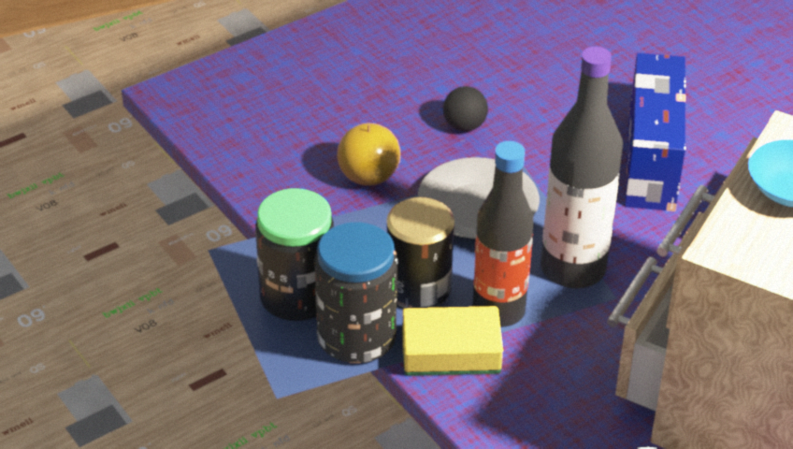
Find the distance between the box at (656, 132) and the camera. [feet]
6.5

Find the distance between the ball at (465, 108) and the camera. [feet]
6.8

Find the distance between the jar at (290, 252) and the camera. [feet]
5.9

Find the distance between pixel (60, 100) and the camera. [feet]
10.5

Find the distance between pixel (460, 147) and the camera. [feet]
6.9

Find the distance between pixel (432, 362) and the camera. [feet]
5.9

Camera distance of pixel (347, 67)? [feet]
7.3

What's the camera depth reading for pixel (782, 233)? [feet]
5.2

